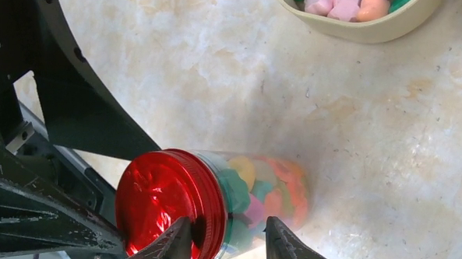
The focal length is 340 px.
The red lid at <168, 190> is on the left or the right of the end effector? Left.
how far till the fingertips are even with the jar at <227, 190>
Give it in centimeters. 2.1cm.
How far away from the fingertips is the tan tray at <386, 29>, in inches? 5.6in.
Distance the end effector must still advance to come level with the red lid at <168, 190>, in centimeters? 1.5cm.
